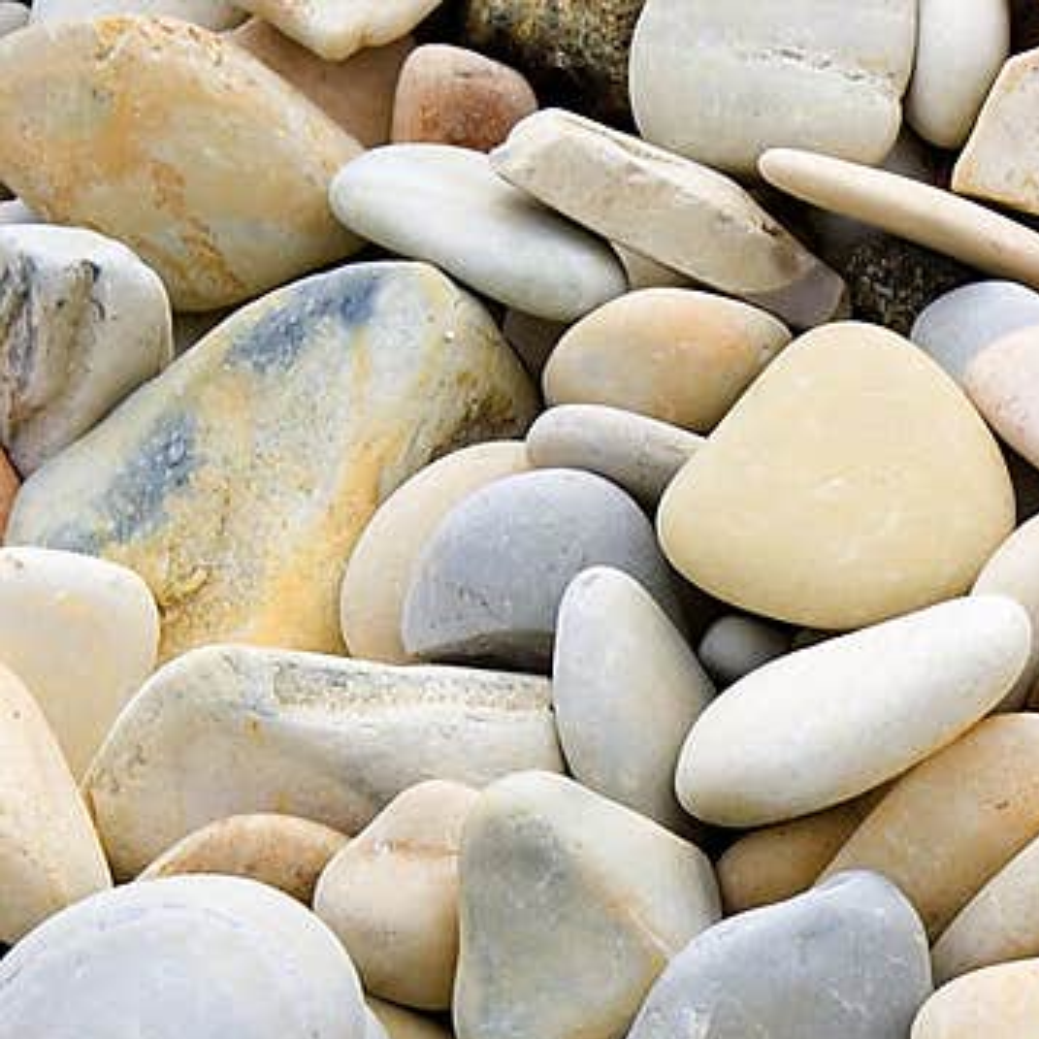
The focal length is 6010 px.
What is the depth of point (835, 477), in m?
0.736
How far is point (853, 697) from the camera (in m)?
0.707
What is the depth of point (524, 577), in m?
0.741
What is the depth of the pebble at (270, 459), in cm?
78.0
